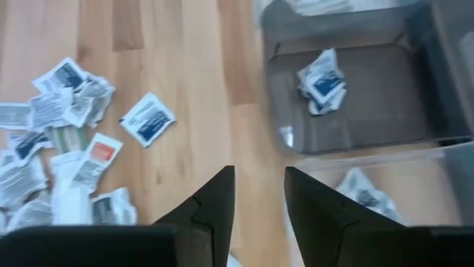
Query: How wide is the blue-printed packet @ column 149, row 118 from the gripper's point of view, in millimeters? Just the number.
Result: 48
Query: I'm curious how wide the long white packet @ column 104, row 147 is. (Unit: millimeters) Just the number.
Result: 29
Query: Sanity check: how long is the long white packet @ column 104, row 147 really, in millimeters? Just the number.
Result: 56
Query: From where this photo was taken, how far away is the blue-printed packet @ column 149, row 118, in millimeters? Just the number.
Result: 266
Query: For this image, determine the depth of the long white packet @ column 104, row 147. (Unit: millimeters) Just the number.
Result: 258
